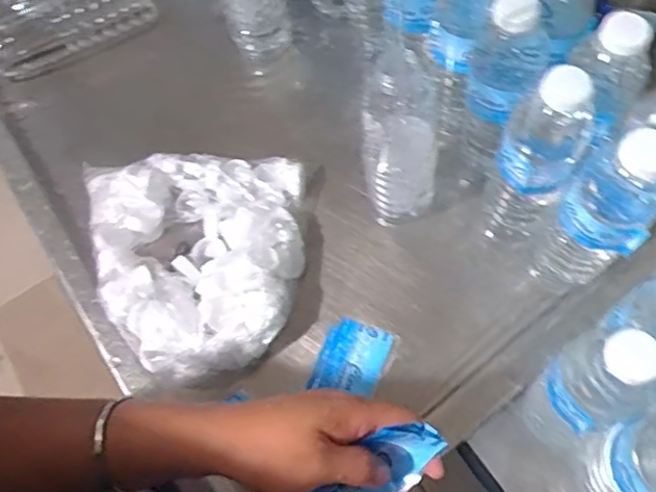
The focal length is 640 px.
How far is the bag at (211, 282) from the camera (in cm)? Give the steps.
Opposite edges: (190, 155), (190, 384)
True size ≈ 21.0 cm
Apparent size = 384 − 155 = 229 px
Depth = focal length × true size ÷ apparent size = 640 × 21.0 ÷ 229 = 58.7 cm
